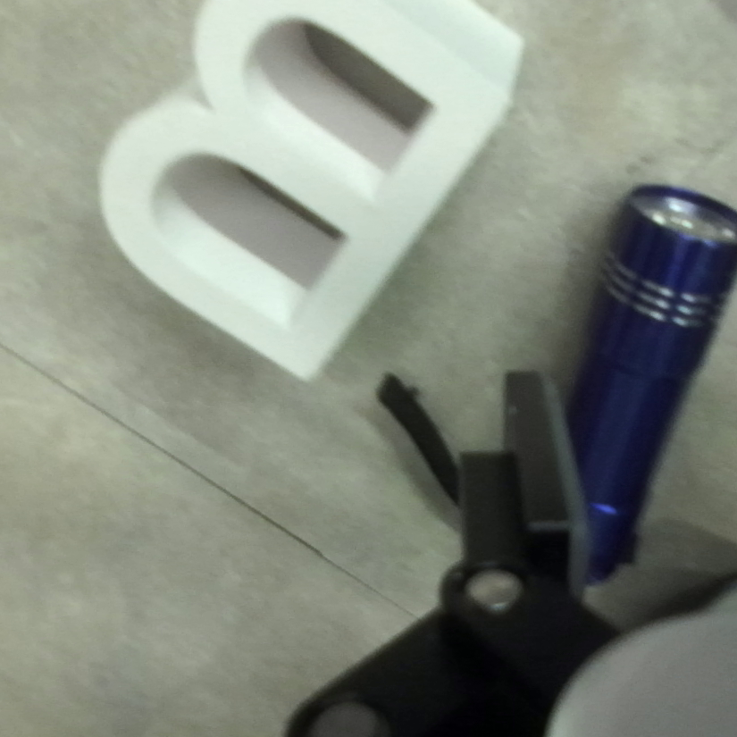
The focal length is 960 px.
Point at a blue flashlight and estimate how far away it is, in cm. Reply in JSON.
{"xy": [650, 356], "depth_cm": 18.8}
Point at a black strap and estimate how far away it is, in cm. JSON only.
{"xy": [418, 425], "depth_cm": 22.1}
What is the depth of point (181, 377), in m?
0.224
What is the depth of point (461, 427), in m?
0.223
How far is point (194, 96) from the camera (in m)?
0.150
